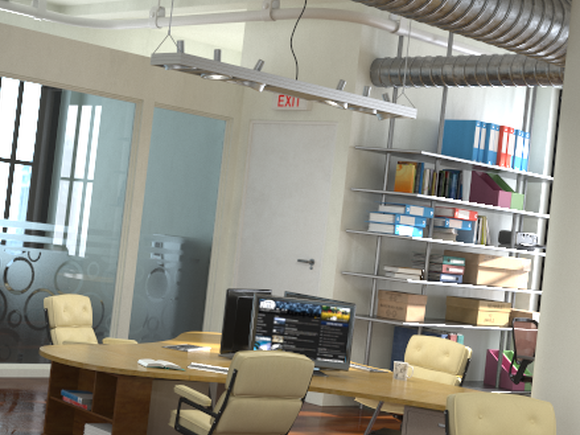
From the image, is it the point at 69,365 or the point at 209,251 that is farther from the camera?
the point at 209,251

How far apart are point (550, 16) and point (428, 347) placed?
124 inches

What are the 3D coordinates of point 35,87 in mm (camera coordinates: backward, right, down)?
(-11657, -2532, -1307)

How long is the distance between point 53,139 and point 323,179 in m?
3.06

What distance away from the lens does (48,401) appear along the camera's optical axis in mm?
8545

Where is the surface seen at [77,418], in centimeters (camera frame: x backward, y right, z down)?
(-869, -156, 150)

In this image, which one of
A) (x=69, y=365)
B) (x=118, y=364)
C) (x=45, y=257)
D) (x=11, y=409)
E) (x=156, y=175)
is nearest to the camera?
(x=118, y=364)

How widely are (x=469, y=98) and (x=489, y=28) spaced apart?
5.96 m

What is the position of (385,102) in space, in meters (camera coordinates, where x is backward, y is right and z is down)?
(-10.36, 0.76, -0.97)

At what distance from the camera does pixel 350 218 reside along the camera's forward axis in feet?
43.2

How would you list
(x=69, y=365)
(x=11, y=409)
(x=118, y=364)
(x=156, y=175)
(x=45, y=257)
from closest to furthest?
(x=118, y=364)
(x=69, y=365)
(x=11, y=409)
(x=45, y=257)
(x=156, y=175)

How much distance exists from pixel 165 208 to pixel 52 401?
493 centimetres

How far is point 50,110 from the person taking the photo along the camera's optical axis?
466 inches

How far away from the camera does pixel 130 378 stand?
26.3 feet

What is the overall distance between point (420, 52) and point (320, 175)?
1.91 metres

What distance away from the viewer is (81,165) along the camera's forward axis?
12230mm

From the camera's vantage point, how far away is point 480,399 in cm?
705

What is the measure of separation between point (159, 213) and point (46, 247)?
1.65 meters

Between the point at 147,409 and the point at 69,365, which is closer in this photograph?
the point at 147,409

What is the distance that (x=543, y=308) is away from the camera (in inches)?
332

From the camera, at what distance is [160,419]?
329 inches

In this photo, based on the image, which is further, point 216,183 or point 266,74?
point 216,183

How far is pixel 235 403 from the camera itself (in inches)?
297
